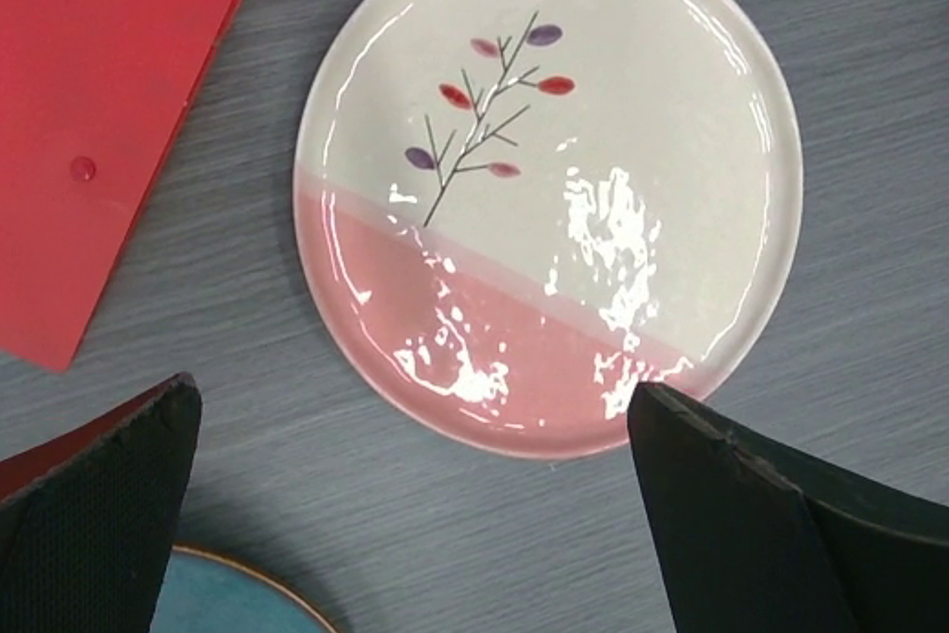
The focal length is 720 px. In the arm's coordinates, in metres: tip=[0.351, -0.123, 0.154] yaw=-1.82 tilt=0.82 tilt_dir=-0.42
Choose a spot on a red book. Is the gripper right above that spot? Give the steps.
Red book: pixel (42, 6)
Going straight down, the gripper lands at: (362, 326)
Offset right in the picture ~ -0.106 m
Offset up in the picture ~ 0.110 m
Picture right, in the arm's axes = (cos(yaw), sin(yaw)) = (cos(-1.82), sin(-1.82)) = (-0.247, -0.969)
Picture up, in the arm's axes = (-sin(yaw), cos(yaw)) = (0.969, -0.247)
Move = offset right * picture right + offset up * picture up = -0.106 * (-0.247, -0.969) + 0.110 * (0.969, -0.247) = (0.133, 0.076) m
Goal = tip + move = (0.351, -0.123) + (0.133, 0.076) = (0.484, -0.047) m
Distance to move = sqrt(0.133**2 + 0.076**2) = 0.153 m
Lined up (within 0.02 m)? 0.153 >= 0.02, so no
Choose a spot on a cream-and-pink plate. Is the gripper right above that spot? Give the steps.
Cream-and-pink plate: pixel (547, 182)
Going straight down, the gripper lands at: (362, 326)
Offset right in the picture ~ 0.074 m
Offset up in the picture ~ 0.056 m
Picture right, in the arm's axes = (cos(yaw), sin(yaw)) = (cos(-1.82), sin(-1.82)) = (-0.247, -0.969)
Picture up, in the arm's axes = (-sin(yaw), cos(yaw)) = (0.969, -0.247)
Move = offset right * picture right + offset up * picture up = 0.074 * (-0.247, -0.969) + 0.056 * (0.969, -0.247) = (0.036, -0.086) m
Goal = tip + move = (0.351, -0.123) + (0.036, -0.086) = (0.387, -0.209) m
Distance to move = sqrt(0.036**2 + (-0.086)**2) = 0.093 m
Lined up (within 0.02 m)? 0.093 >= 0.02, so no
